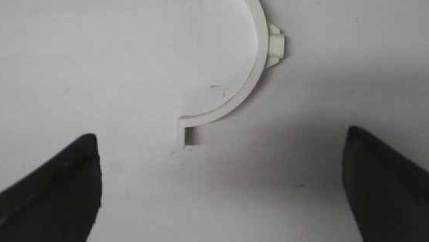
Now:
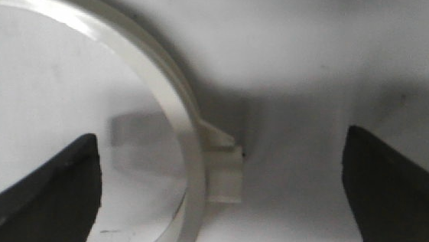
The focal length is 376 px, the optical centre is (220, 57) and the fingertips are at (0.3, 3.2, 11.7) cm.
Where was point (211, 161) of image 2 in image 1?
[271, 37]
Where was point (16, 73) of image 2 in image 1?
[182, 3]
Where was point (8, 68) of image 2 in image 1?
[178, 0]
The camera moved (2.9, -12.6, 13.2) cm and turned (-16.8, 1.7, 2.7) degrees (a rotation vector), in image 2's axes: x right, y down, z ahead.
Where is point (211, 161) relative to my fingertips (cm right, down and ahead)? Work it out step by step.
Same point in image 1: (271, 37)
Lens distortion: small
With the camera's turn undone = (271, 37) rotated by (16.8, -1.7, -2.7) degrees = (259, -81)
Disparity in y = -81 - 161 = -242 px
Pixels from centre = -81 - 57 = -138 px
Depth = (focal length * move down - pixels from centre * move ahead) / disparity = (376 * (-12.6) - (-138) * 13.2) / (-242) = (-4737.6 - (-1821.6)) / (-242) = -2916 / (-242) = 12.0 cm
Right of the camera = (x - centre x) * depth / focal length = (211 - 220) * 12.0 / 376 = -0.3 cm
Down from the camera = (y - centre y) * depth / focal length = (161 - 57) * 12.0 / 376 = 3.3 cm
Offset = (right, down, depth) - fingertips = (-0.3, 3.3, 12.0) - (0.3, 3.2, 11.7) = (-0.6, 0.1, 0.3) cm
Would closing now pinch that exact spot? yes
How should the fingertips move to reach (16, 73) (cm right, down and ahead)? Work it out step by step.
Same point in image 1: (182, 3)
Lens distortion: small
With the camera's turn undone = (182, 3) rotated by (16.8, -1.7, -2.7) degrees = (161, -116)
Disparity in y = -116 - 73 = -189 px
Pixels from centre = -116 - 57 = -173 px
Depth = (focal length * move down - pixels from centre * move ahead) / disparity = (376 * (-12.6) - (-173) * 13.2) / (-189) = (-4737.6 - (-2283.6)) / (-189) = -2454 / (-189) = 13.0 cm
Right of the camera = (x - centre x) * depth / focal length = (16 - 220) * 13.0 / 376 = -7.1 cm
Down from the camera = (y - centre y) * depth / focal length = (73 - 57) * 13.0 / 376 = 0.6 cm
Offset = (right, down, depth) - fingertips = (-7.1, 0.6, 13.0) - (0.3, 3.2, 11.7) = (-7.4, -2.6, 1.3) cm
Would closing now pinch that exact spot? no
